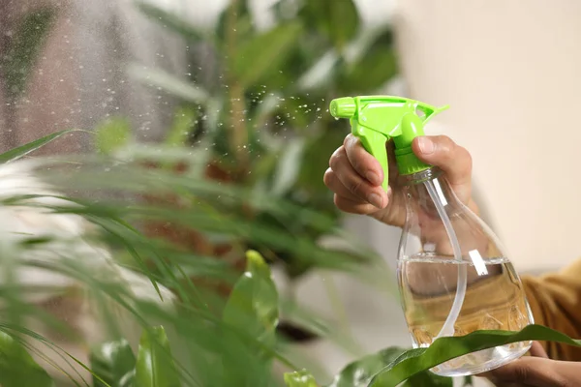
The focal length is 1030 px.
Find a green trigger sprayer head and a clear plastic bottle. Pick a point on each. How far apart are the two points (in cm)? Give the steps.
Green trigger sprayer head: pixel (386, 127), depth ~ 77.5 cm
Clear plastic bottle: pixel (440, 241), depth ~ 81.5 cm
Difference across the image ~ 9.9 cm
Depth difference = 81.5 - 77.5 = 4.0 cm
Total distance = sqrt(difference across the image**2 + depth difference**2) = sqrt(9.9**2 + 4.0**2) = 10.7 cm
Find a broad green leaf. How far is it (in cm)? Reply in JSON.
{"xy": [254, 301], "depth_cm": 81.9}
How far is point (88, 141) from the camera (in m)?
0.743
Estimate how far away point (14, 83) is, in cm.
71.0
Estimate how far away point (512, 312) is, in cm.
78.7
